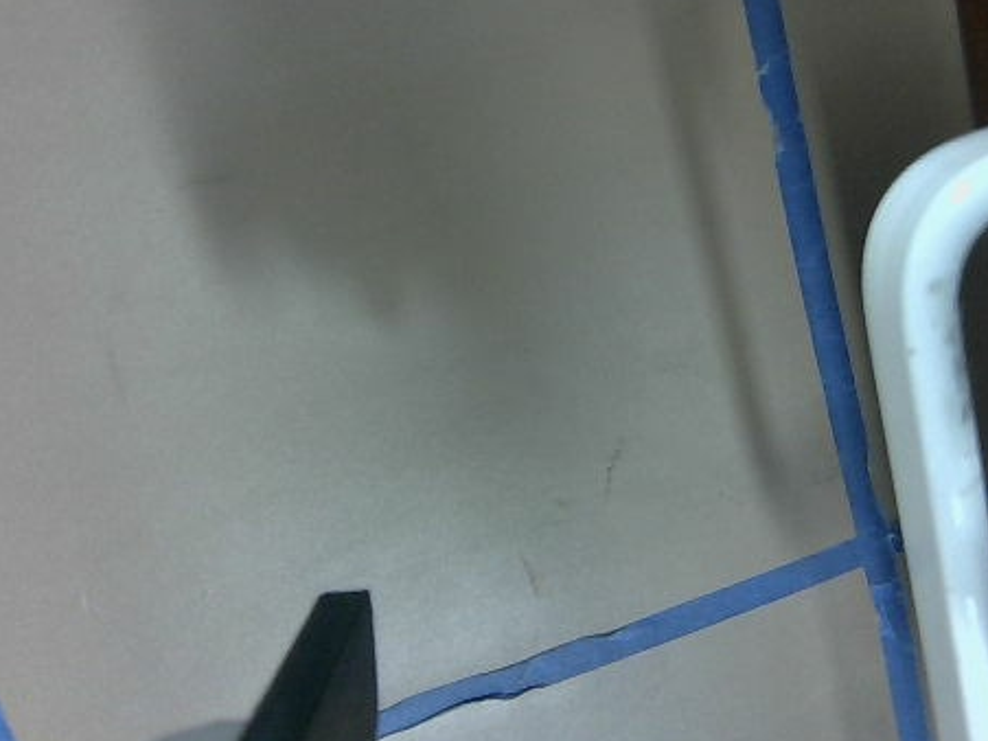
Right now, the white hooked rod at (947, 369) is 6.2 centimetres from the gripper tips.
